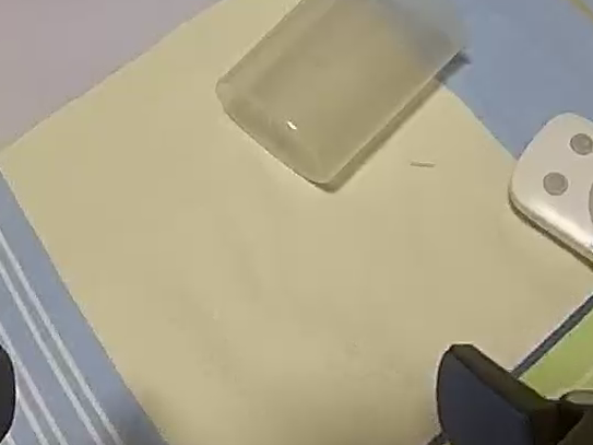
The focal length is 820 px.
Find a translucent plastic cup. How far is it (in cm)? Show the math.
Pixel: (370, 35)
Edge pixels: (289, 12), (401, 116)
Span in the image = sqrt((401 - 289)^2 + (116 - 12)^2) = 153 px
Real span: about 5.0 cm
Depth = focal length * real span / span in the image = 820 * 5.0 / 153 = 26.8 cm
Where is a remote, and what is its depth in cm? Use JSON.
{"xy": [583, 188], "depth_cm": 23.3}
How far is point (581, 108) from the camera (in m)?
0.262
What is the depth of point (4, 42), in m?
0.311
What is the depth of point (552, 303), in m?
0.230
